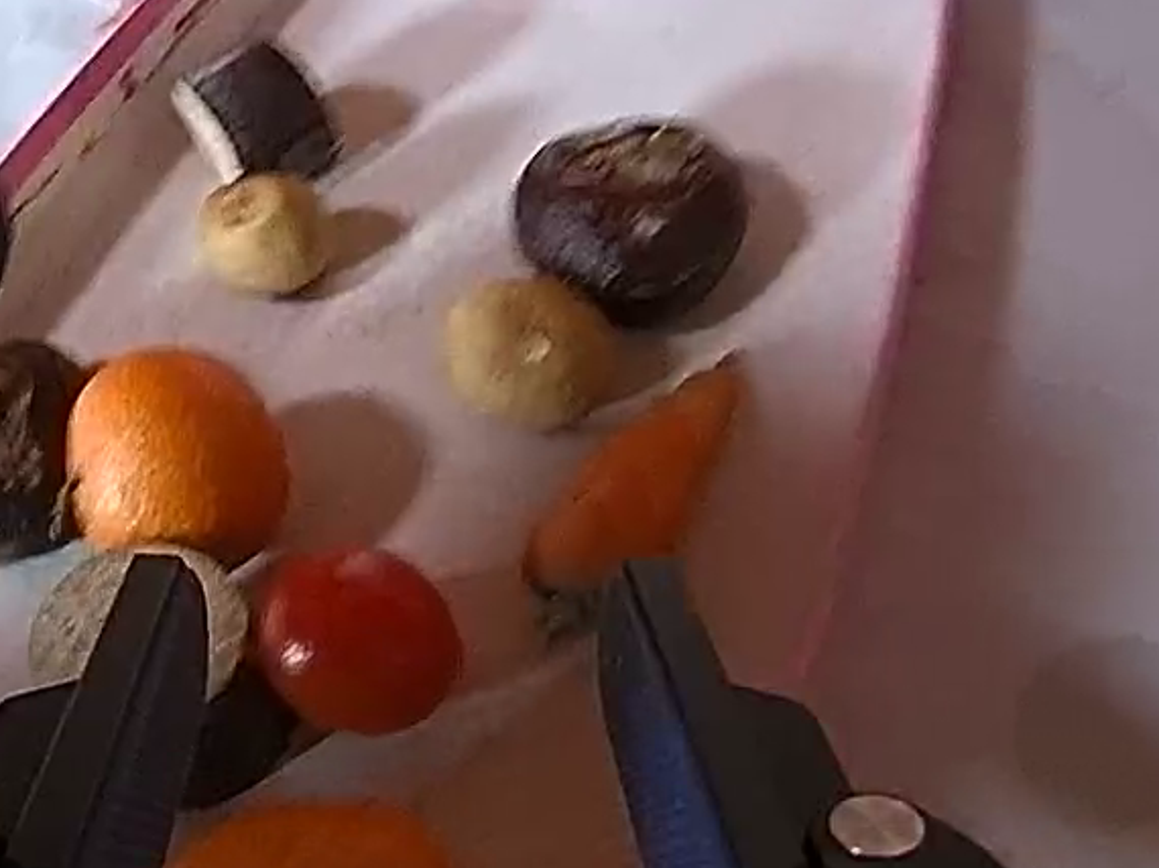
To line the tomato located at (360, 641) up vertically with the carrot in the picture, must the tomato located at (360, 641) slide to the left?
No.

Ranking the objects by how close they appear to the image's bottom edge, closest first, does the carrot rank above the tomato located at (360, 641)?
No.

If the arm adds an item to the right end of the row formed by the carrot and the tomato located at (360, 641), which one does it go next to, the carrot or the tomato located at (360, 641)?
The carrot.

